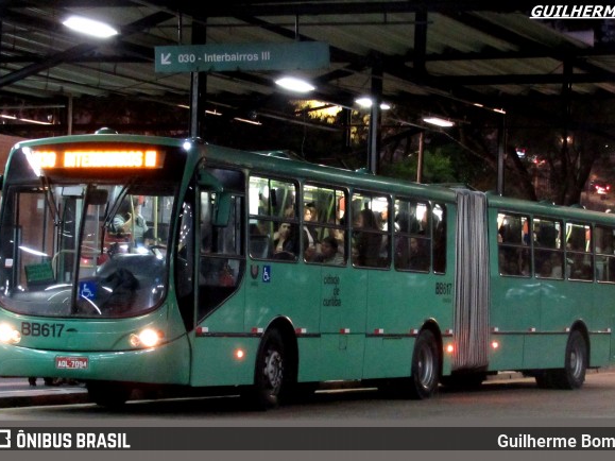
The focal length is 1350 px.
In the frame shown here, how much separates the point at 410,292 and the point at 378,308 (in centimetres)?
105

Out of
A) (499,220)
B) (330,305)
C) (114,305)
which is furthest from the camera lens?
(499,220)

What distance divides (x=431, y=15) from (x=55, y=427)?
1307 centimetres

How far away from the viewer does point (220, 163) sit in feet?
51.5

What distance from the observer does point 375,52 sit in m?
25.8

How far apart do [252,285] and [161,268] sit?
152cm

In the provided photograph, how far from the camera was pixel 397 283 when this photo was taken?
64.8 ft

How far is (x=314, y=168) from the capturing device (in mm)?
17766

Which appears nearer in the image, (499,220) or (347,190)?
(347,190)

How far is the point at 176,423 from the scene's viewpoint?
14259 mm

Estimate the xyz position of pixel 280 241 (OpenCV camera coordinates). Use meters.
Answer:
(-0.33, 0.14, 16.84)

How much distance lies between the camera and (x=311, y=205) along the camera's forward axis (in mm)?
17594

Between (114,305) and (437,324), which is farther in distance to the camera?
(437,324)

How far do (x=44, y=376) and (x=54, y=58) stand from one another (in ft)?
32.3

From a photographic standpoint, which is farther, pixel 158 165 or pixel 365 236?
pixel 365 236

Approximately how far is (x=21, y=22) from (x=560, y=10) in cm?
895

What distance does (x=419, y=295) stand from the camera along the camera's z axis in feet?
66.6

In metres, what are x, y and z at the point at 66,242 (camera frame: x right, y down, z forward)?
(-2.73, 0.14, 15.34)

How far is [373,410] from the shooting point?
1784 cm

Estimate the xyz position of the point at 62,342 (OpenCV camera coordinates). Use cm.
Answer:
(-270, 123, 1490)

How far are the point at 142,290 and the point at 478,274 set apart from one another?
866 cm

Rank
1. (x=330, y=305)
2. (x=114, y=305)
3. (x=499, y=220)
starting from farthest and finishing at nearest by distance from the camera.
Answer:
(x=499, y=220) → (x=330, y=305) → (x=114, y=305)

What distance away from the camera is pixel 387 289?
19436 mm
